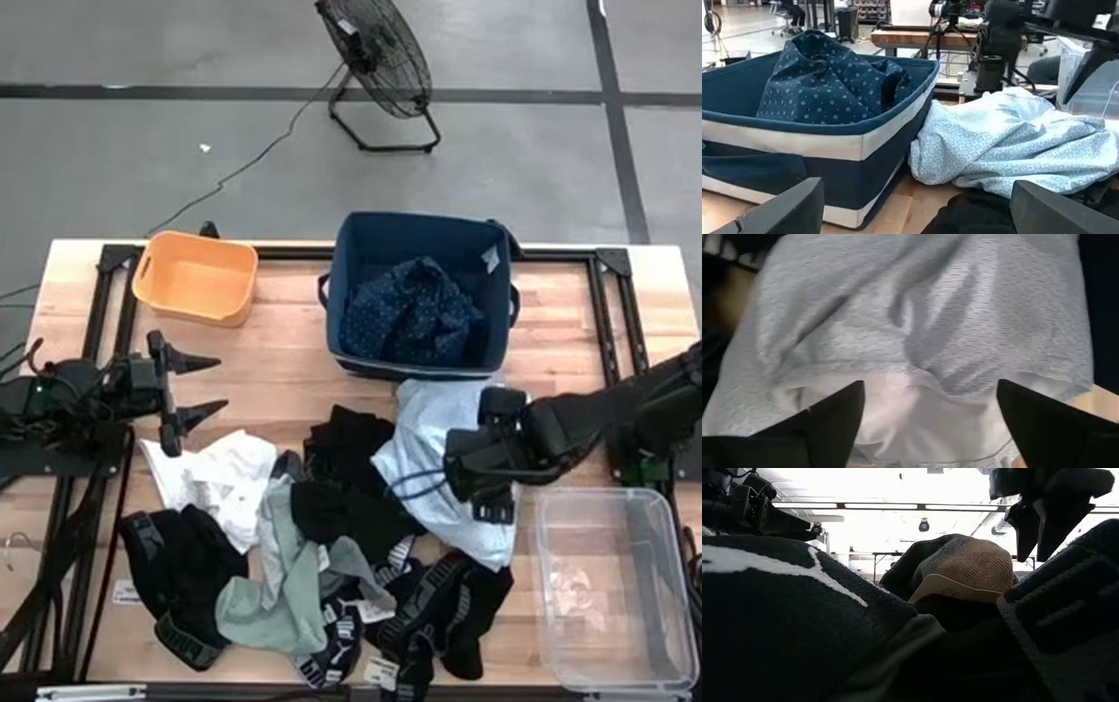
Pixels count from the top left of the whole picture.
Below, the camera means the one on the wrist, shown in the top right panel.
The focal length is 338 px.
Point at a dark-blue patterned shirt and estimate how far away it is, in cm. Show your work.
Position in the image: (830, 83)
Endpoints: (772, 72), (906, 88)
Apparent size = sqrt((906 - 772)^2 + (88 - 72)^2) = 135 px
Real size ≈ 16.4 cm
Distance = focal length * real size / apparent size = 338 * 16.4 / 135 = 41.1 cm
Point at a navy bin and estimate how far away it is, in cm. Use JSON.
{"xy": [761, 150], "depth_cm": 31.1}
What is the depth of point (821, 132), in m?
0.285
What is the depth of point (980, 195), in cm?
37.3
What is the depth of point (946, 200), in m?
0.410
